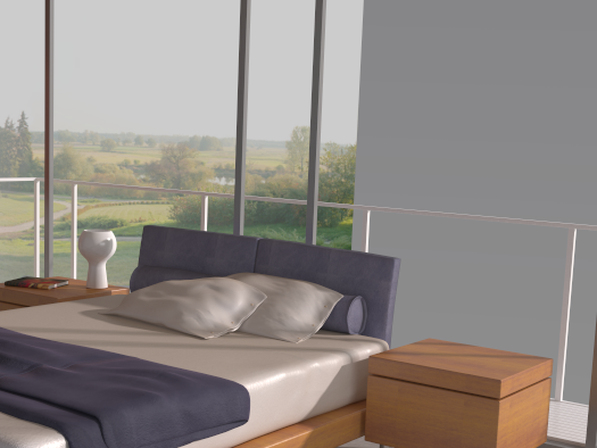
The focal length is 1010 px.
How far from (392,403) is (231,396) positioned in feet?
3.00

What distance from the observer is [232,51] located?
24.9 meters

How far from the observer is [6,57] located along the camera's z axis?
23.6 metres

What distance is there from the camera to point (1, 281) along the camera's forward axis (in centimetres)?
2400

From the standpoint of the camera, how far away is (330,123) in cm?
2574

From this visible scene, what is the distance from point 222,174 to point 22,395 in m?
21.8

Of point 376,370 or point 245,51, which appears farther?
point 245,51

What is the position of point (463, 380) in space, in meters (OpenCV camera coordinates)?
(0.68, 0.65, 4.13)

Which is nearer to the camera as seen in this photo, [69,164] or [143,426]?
[143,426]

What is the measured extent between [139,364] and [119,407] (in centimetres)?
64

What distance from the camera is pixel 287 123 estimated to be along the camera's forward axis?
2545 centimetres

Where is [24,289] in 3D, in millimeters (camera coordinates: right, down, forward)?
(-1582, 378, 5803)

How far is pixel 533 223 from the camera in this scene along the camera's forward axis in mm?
5706

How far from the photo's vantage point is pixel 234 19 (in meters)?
24.9

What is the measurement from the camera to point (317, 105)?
5.64m

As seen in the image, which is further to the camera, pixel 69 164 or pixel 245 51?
pixel 69 164

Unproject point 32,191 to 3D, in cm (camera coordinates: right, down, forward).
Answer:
(-631, -76, 2400)

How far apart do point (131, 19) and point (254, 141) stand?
13.5 ft

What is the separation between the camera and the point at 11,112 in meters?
23.7

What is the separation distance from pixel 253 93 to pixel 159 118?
2394 mm

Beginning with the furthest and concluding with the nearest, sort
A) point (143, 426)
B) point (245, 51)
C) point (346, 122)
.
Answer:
point (346, 122) → point (245, 51) → point (143, 426)

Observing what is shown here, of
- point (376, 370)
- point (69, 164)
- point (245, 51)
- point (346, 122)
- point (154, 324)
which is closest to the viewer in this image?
point (376, 370)

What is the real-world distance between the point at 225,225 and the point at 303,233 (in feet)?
6.63
